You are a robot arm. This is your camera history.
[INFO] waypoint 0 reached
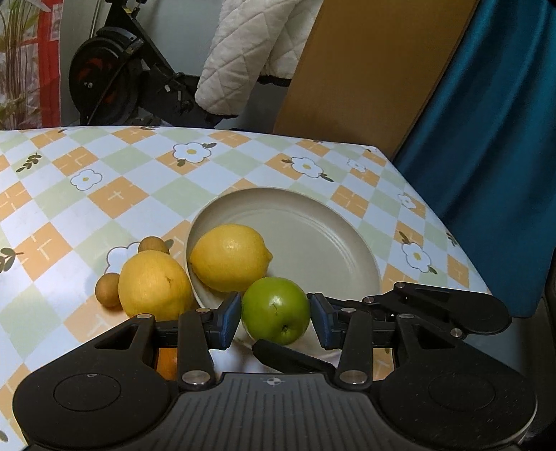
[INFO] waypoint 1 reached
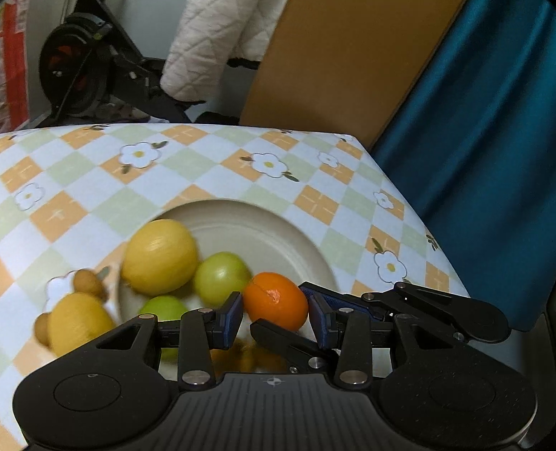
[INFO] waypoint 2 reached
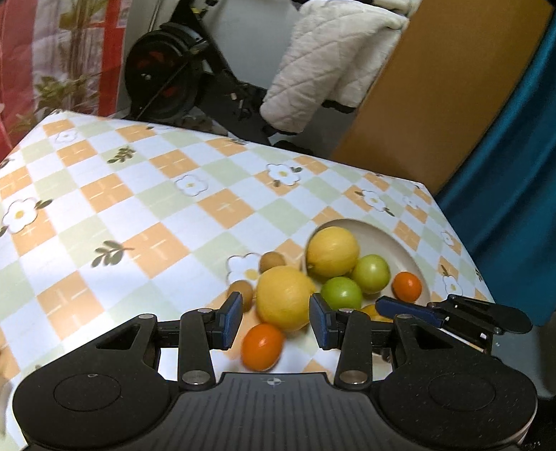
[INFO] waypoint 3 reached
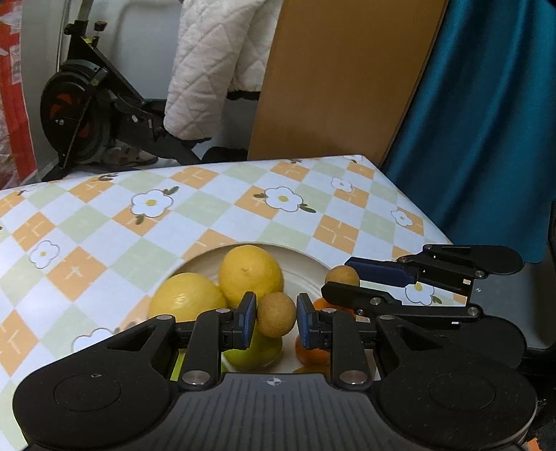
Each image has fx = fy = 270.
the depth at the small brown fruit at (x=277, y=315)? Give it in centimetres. Approx. 14.4 cm
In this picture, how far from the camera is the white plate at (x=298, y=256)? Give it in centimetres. Approx. 27.0 cm
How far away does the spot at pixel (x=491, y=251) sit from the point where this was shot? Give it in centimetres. Approx. 15.8 cm
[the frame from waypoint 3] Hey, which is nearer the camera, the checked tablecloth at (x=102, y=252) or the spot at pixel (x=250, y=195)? The checked tablecloth at (x=102, y=252)
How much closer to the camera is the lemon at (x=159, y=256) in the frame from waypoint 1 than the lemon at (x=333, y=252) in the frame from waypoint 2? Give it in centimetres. 10.1 cm
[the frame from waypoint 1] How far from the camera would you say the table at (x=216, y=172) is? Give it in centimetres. Approx. 33.2 cm
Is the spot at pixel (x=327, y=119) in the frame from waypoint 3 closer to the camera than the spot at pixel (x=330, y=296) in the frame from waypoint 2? No
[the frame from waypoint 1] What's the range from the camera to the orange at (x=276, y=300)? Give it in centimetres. Approx. 14.4 cm
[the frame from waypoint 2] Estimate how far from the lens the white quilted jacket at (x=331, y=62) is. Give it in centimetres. Approx. 65.1 cm
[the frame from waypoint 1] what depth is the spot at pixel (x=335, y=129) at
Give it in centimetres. Approx. 58.6 cm
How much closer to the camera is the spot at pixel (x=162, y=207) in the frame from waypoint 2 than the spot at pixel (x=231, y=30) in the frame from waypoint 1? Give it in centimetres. 22.8 cm
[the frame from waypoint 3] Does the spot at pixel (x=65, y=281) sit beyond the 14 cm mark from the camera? Yes
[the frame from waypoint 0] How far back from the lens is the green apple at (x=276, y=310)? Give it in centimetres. Approx. 14.6 cm
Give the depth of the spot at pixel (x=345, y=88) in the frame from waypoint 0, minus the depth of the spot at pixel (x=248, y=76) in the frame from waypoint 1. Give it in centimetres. -42.7 cm
